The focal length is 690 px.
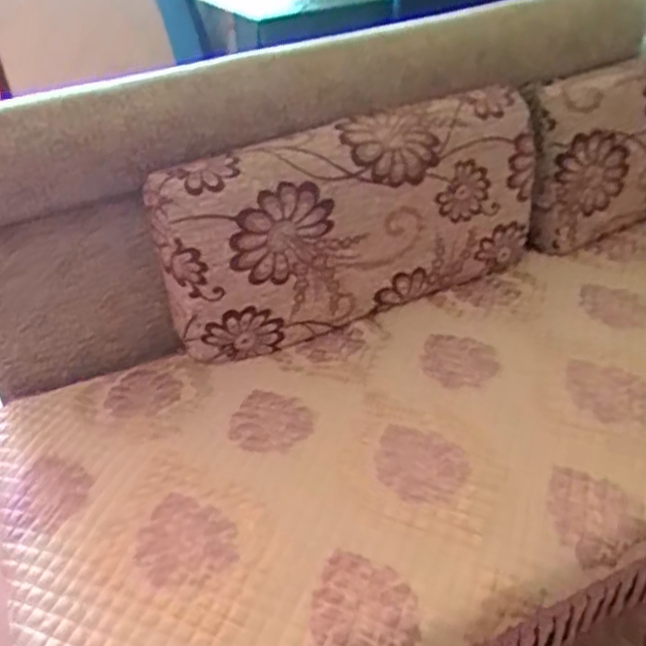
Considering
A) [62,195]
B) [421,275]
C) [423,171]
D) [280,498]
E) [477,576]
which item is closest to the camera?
[477,576]

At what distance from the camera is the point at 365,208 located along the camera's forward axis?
44.66 inches

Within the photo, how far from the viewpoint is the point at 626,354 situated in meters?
1.102

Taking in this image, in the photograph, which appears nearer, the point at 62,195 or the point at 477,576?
the point at 477,576

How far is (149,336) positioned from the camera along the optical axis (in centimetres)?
131.3

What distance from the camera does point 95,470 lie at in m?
1.026

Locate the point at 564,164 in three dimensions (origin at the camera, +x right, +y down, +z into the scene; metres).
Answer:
(0.433, -0.285, 1.239)

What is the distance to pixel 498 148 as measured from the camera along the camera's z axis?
1201 mm

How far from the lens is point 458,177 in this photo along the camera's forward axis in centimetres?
120.5

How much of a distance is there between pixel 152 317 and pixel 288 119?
447 millimetres

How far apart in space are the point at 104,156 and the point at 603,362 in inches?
33.40

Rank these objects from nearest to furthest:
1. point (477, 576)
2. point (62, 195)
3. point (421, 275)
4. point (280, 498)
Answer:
point (477, 576) → point (280, 498) → point (62, 195) → point (421, 275)

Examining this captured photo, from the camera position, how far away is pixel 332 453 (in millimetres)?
1004

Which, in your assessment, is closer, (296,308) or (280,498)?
(280,498)

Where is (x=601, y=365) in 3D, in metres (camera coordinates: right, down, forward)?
(0.442, 0.067, 1.092)

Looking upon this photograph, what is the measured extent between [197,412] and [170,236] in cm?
27.9

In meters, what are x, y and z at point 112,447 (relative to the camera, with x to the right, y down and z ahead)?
(-0.325, 0.192, 1.061)

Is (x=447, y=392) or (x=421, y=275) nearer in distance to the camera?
(x=447, y=392)

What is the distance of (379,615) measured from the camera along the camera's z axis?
2.624 feet

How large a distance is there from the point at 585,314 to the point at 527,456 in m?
0.374

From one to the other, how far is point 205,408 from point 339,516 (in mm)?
311

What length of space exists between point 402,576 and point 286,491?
19.5cm

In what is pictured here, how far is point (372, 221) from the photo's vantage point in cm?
115.7
